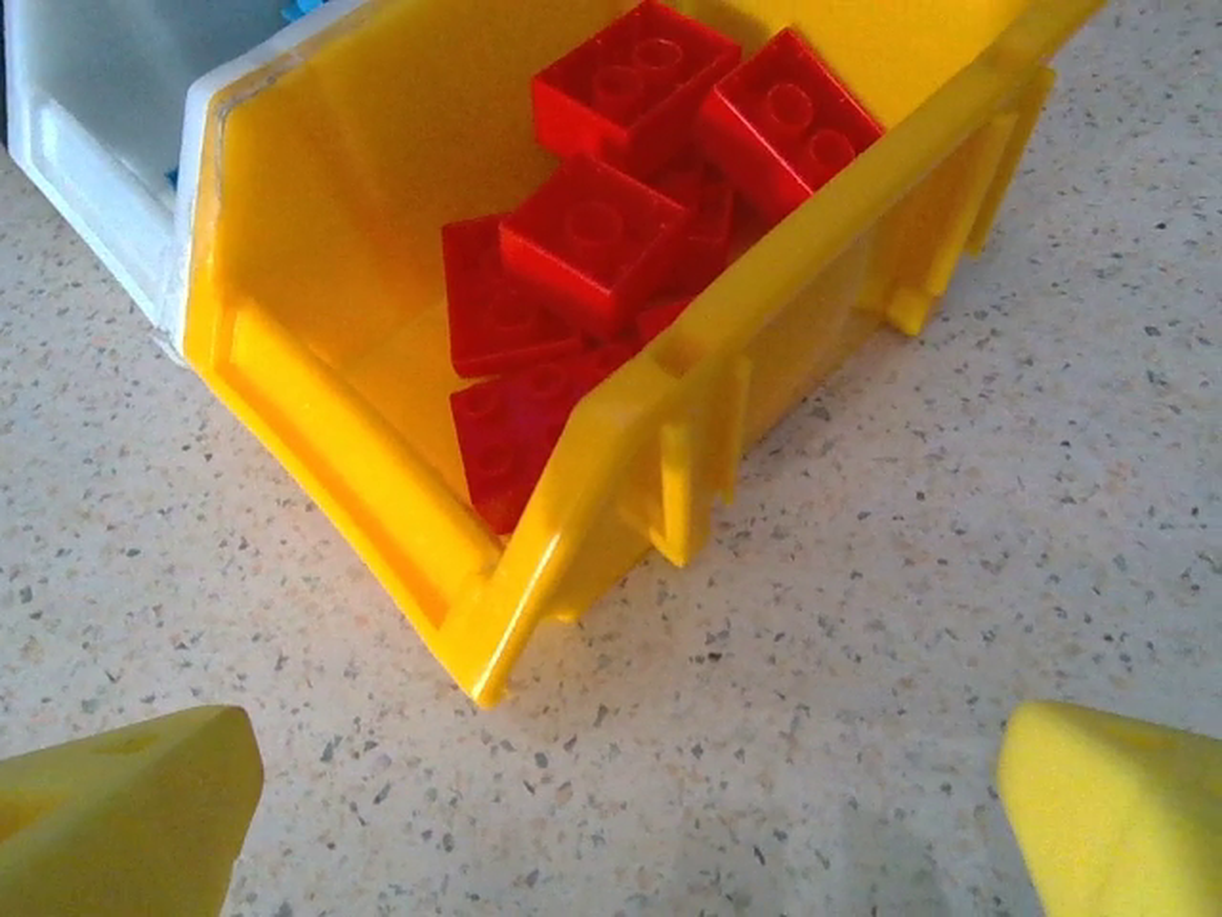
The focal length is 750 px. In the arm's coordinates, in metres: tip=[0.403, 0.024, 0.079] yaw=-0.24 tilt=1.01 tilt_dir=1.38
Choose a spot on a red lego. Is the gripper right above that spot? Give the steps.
Red lego: at (621, 96)
Spot straight below the gripper: (652, 813)
Gap right in the picture ≈ -0.001 m
Gap up in the picture ≈ 0.155 m
Picture right, in the arm's axes = (cos(yaw), sin(yaw)) = (cos(-0.24), sin(-0.24)) = (0.971, -0.238)
Picture up, in the arm's axes = (-sin(yaw), cos(yaw)) = (0.238, 0.971)
Move = gap right * picture right + gap up * picture up = -0.001 * (0.971, -0.238) + 0.155 * (0.238, 0.971) = (0.036, 0.151) m
New position = tip + move = (0.403, 0.024) + (0.036, 0.151) = (0.439, 0.175) m
Length of the move = sqrt(0.036^2 + 0.151^2) = 0.155 m
Lined up (within 0.02 m)? 0.155 >= 0.02, so no
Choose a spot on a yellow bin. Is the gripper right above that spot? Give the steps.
Yellow bin: at (384, 132)
Spot straight below the gripper: (652, 813)
Gap right in the picture ≈ -0.057 m
Gap up in the picture ≈ 0.139 m
Picture right, in the arm's axes = (cos(yaw), sin(yaw)) = (cos(-0.24), sin(-0.24)) = (0.971, -0.238)
Picture up, in the arm's axes = (-sin(yaw), cos(yaw)) = (0.238, 0.971)
Move = gap right * picture right + gap up * picture up = -0.057 * (0.971, -0.238) + 0.139 * (0.238, 0.971) = (-0.022, 0.149) m
New position = tip + move = (0.403, 0.024) + (-0.022, 0.149) = (0.381, 0.173) m
Length of the move = sqrt((-0.022)^2 + 0.149^2) = 0.151 m
Lined up (within 0.02 m)? 0.151 >= 0.02, so no
